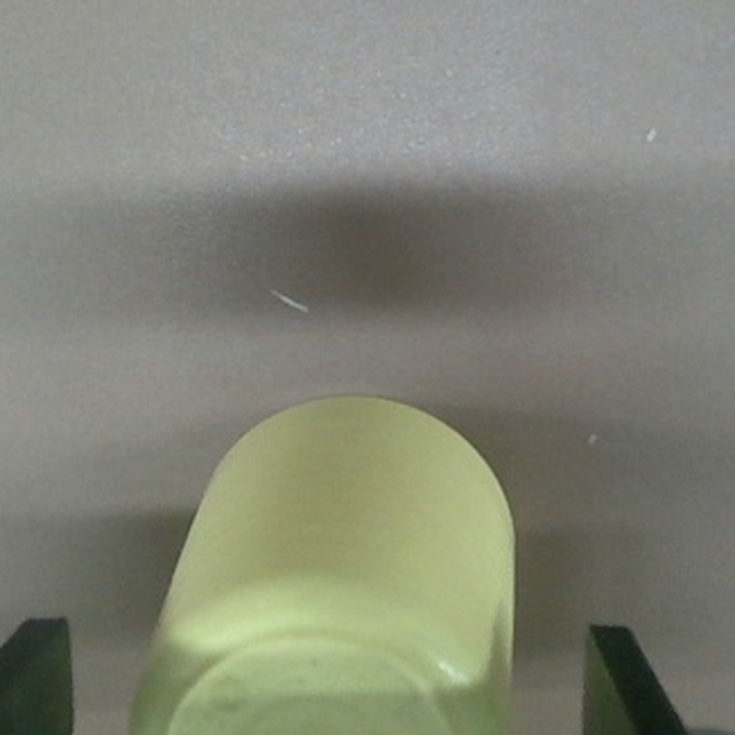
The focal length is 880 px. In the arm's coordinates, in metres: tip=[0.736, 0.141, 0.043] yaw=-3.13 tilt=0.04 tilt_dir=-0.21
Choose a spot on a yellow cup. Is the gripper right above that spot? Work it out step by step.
Yellow cup: pixel (322, 708)
Where the gripper would land: (337, 645)
Error right in the picture ≈ 0.002 m
Error up in the picture ≈ 0.011 m (measured parallel to the ground, though from here the point appears below the landing spot)
Picture right, in the arm's axes = (cos(yaw), sin(yaw)) = (cos(-3.13), sin(-3.13)) = (-1.000, -0.012)
Picture up, in the arm's axes = (-sin(yaw), cos(yaw)) = (0.012, -1.000)
Move = error right · picture right + error up · picture up = 0.002 · (-1.000, -0.012) + 0.011 · (0.012, -1.000) = (-0.002, -0.011) m
Target = tip + move = (0.736, 0.141) + (-0.002, -0.011) = (0.734, 0.130) m
Length of the move = √((-0.002)² + (-0.011)²) = 0.011 m
Lined up (within 0.02 m)? 0.011 < 0.02, so yes
